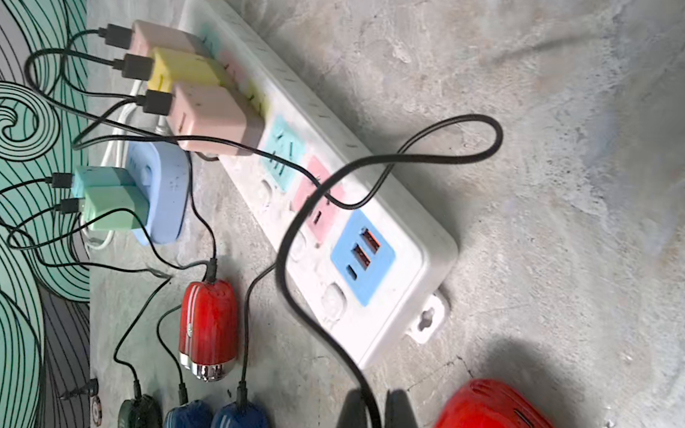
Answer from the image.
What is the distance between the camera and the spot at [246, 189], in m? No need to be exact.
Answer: 0.27m.
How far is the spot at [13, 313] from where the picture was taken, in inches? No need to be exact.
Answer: 26in.
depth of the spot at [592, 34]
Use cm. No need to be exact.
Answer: 15cm.
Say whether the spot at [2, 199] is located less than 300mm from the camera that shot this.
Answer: No.
